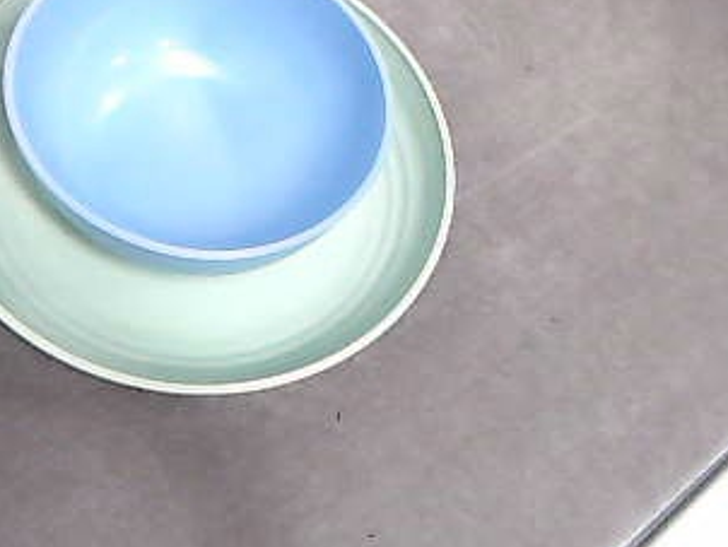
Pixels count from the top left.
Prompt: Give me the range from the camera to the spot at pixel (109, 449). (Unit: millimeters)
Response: ~381 millimeters

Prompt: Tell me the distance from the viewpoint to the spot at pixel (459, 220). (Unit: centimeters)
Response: ~45.4 centimeters

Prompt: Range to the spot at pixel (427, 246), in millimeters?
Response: ~427 millimeters

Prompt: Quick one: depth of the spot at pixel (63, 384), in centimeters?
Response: ~38.8 centimeters

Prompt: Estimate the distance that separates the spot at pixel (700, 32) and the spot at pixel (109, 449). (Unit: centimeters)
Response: ~34.3 centimeters

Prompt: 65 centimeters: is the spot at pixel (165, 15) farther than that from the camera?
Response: no

